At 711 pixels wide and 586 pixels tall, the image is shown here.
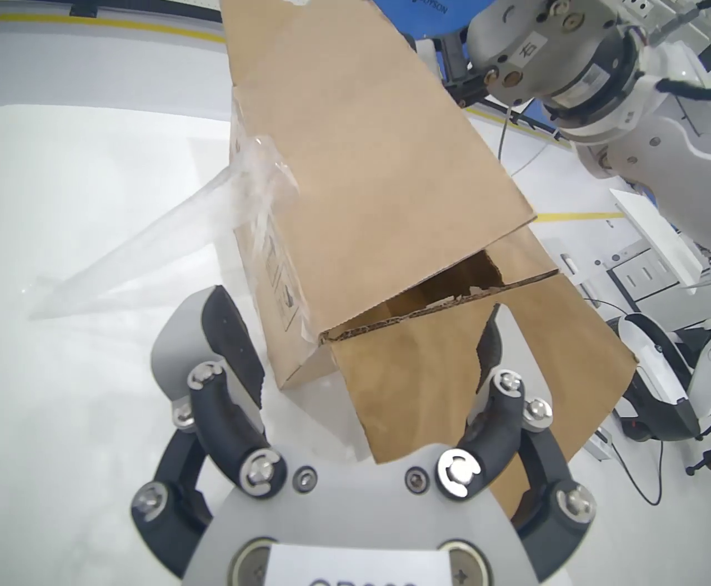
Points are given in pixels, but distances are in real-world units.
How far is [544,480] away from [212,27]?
2585 mm

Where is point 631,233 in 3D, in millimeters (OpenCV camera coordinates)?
(3703, -816, 3380)

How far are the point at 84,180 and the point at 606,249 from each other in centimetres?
375.2

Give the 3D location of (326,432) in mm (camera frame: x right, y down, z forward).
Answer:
(-35, 143, 269)

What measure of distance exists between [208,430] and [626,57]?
0.266 metres

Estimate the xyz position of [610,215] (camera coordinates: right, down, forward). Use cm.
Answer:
(335.0, -104.7, 336.0)

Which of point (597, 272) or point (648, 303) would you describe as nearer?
point (597, 272)

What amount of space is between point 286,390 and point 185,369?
0.210 meters

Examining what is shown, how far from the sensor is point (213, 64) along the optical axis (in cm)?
146.2

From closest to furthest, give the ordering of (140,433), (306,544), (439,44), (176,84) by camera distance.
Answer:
(306,544) → (439,44) → (140,433) → (176,84)

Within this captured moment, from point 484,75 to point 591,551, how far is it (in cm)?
170.3

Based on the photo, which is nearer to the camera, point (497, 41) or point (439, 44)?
point (497, 41)

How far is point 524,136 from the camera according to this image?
3.385 meters

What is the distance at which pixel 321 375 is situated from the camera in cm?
27.7

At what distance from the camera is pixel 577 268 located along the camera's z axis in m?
2.140

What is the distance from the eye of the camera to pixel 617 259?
1259 mm

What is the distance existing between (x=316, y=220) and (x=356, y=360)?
0.278 feet

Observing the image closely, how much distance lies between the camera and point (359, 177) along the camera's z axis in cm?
15.2

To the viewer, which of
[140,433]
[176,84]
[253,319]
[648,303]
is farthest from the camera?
[648,303]

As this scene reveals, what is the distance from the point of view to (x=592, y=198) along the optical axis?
10.964 feet

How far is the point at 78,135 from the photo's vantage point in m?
0.306

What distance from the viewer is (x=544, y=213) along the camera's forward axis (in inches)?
94.82
